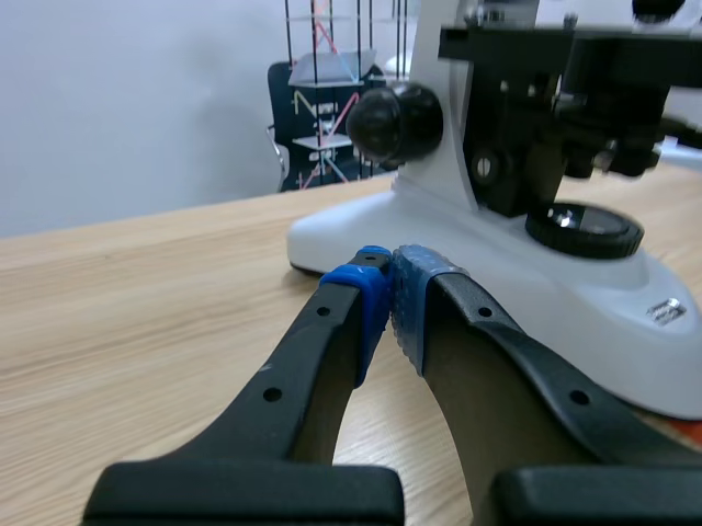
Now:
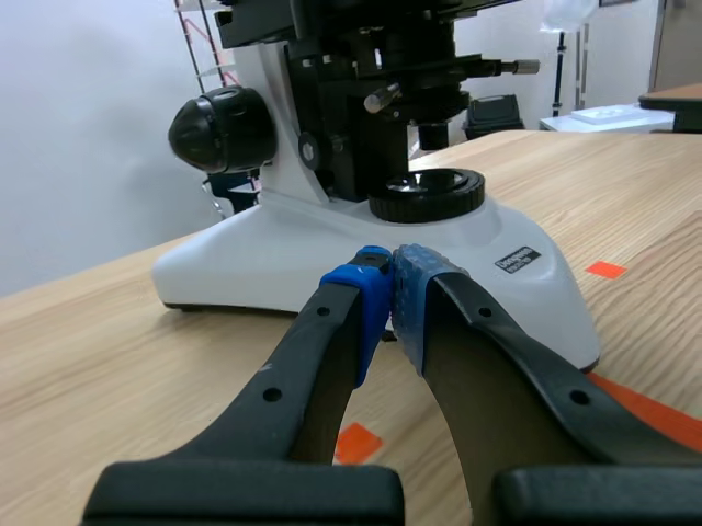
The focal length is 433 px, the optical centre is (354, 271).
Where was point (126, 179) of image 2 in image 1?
[198, 109]
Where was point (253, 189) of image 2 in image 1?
[319, 144]
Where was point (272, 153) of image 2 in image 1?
[430, 152]
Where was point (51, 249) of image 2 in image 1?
[115, 163]
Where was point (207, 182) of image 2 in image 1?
[272, 128]
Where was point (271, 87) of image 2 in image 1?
[451, 95]
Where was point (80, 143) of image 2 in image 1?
[162, 64]
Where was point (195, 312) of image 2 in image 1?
[317, 277]
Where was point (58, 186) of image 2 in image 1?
[134, 103]
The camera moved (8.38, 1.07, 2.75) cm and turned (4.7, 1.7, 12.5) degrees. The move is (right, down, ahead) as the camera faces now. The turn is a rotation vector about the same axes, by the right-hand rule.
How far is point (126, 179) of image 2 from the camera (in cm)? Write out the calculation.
In image 1: (198, 109)
Lens distortion: small
With the camera's turn undone = (198, 109) rotated by (-4.7, -1.7, -12.5) degrees = (160, 185)
Parallax in x = 160 - 126 = 34 px
Pixels from centre = 160 - 354 = -194 px
Depth = (focal length * move right - pixels from centre * move ahead) / parallax = (433 * 8.38 - (-194) * 2.75) / 34 = (3628.54 - (-533.5)) / 34 = 4162.04 / 34 = 122.4 cm
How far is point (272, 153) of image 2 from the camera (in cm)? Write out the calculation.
In image 1: (430, 152)
Lens distortion: small
With the camera's turn undone = (430, 152) rotated by (-4.7, -1.7, -12.5) degrees = (392, 178)
Parallax in x = 392 - 272 = 120 px
Pixels from centre = 392 - 354 = 38 px
Depth = (focal length * move right - pixels from centre * move ahead) / parallax = (433 * 8.38 - 38 * 2.75) / 120 = (3628.54 - 104.5) / 120 = 3524.04 / 120 = 29.4 cm
